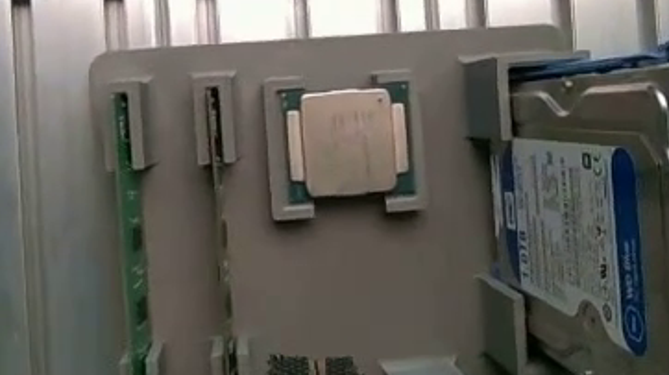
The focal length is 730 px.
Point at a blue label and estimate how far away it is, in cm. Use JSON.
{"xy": [623, 167], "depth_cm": 20.3}
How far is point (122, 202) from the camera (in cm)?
28.2
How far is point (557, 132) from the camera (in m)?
0.242
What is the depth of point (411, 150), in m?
0.302
